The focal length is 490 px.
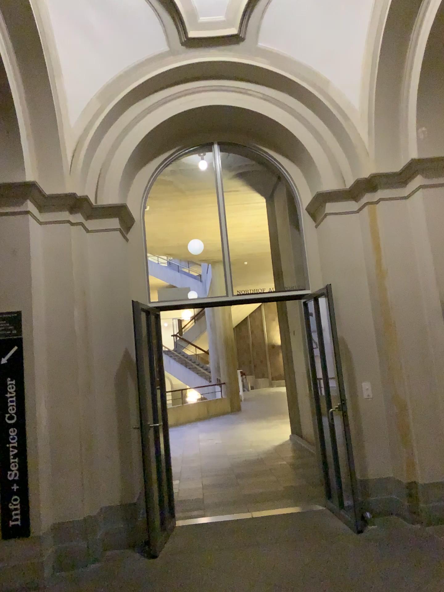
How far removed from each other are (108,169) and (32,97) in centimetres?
91

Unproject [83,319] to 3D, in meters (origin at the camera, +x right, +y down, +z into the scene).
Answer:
(-1.26, 0.27, 4.49)

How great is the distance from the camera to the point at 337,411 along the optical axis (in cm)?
452

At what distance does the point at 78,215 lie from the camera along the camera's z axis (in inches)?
180

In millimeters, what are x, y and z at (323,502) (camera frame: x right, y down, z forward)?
(997, 2059, 4773)

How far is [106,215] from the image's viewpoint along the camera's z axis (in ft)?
15.8

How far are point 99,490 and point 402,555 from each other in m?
2.46

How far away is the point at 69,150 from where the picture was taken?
453 centimetres

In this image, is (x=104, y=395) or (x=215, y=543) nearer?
(x=215, y=543)

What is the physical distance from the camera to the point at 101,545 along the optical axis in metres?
4.09

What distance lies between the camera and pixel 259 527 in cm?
433

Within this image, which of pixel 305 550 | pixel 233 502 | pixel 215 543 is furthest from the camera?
pixel 233 502

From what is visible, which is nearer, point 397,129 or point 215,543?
point 215,543

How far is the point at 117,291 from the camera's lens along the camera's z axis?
16.0 ft

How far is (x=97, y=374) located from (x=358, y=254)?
271 centimetres

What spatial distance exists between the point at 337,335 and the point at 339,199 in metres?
1.34

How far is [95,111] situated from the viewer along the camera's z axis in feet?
15.0

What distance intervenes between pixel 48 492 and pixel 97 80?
3.59m

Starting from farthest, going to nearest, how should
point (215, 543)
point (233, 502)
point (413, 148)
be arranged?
point (233, 502) > point (413, 148) > point (215, 543)

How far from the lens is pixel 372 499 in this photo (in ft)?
14.6

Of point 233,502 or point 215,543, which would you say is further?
point 233,502

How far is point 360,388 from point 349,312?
0.74 metres

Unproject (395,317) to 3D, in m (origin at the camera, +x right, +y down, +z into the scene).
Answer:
(1.60, 0.25, 4.51)
